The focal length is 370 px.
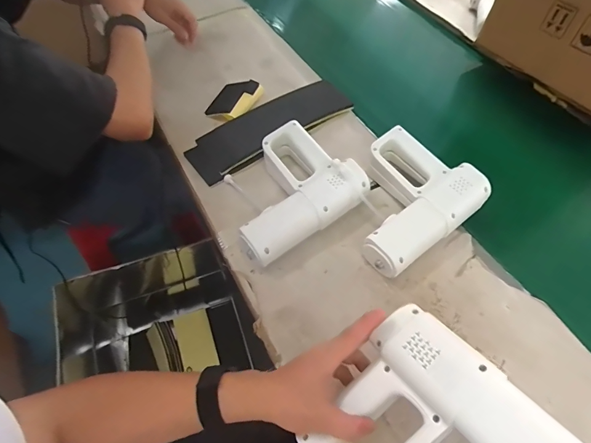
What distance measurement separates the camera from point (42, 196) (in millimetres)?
800

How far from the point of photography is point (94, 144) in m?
0.666

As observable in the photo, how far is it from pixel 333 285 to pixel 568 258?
70.8 centimetres

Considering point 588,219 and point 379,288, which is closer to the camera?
point 379,288

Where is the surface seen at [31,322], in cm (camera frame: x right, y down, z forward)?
(-74.9, 28.7, 103.4)

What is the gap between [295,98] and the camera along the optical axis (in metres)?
0.722

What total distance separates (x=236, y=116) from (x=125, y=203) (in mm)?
420

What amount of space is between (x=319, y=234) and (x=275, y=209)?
0.259ft

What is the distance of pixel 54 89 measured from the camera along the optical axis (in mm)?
467

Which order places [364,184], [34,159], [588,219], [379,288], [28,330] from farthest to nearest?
[28,330], [588,219], [34,159], [364,184], [379,288]

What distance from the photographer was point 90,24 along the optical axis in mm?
1074

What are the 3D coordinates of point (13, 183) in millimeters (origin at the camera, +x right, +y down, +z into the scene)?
(-577, -77, 747)

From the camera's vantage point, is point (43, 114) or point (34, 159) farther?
point (34, 159)

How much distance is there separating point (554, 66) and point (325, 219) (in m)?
0.550

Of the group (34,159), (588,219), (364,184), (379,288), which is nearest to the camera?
(379,288)

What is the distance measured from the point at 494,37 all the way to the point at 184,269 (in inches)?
36.81

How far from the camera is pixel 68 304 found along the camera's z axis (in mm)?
891

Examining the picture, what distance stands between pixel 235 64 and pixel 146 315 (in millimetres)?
794

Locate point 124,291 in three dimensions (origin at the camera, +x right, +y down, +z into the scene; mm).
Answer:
(-472, 195, 1009)

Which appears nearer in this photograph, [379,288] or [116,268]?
[379,288]

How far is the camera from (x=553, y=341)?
18.44 inches

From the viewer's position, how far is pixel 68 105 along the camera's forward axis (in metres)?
0.528

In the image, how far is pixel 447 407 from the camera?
31.5cm
